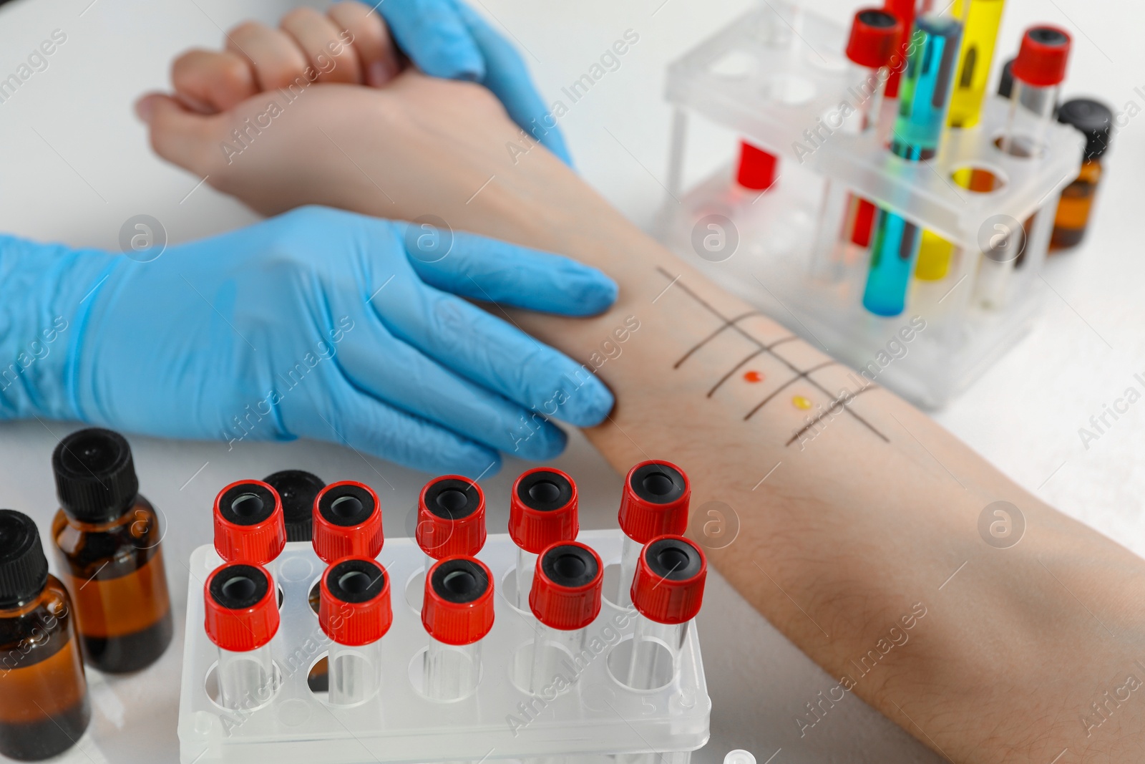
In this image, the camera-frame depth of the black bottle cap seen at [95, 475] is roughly 40 centimetres.
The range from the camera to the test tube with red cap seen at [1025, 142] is 52 centimetres.
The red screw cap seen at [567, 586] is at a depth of 37 centimetres.
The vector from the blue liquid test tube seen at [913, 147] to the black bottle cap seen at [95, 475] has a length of 26 centimetres.
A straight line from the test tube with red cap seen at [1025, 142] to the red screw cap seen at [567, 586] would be 24 centimetres long.
